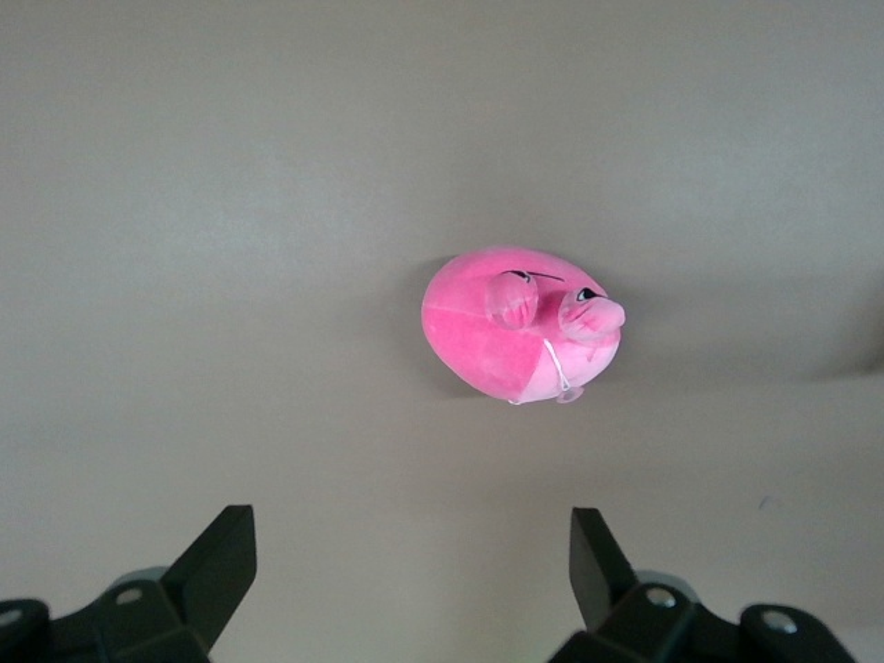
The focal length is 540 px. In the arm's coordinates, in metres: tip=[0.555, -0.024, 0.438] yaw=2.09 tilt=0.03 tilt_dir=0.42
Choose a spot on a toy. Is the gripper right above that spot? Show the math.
Toy: pixel (517, 318)
Where the gripper would land: (437, 357)
Gap right in the picture ≈ 0.064 m
Gap up in the picture ≈ 0.047 m
Picture right, in the arm's axes = (cos(yaw), sin(yaw)) = (cos(2.09), sin(2.09)) = (-0.496, 0.868)
Picture up, in the arm's axes = (-sin(yaw), cos(yaw)) = (-0.868, -0.496)
Move = gap right × picture right + gap up × picture up = 0.064 × (-0.496, 0.868) + 0.047 × (-0.868, -0.496) = (-0.073, 0.032) m
New position = tip + move = (0.555, -0.024) + (-0.073, 0.032) = (0.482, 0.008) m
Length of the move = √((-0.073)² + 0.032²) = 0.080 m
Lined up (within 0.02 m)? 0.080 ≥ 0.02, so no
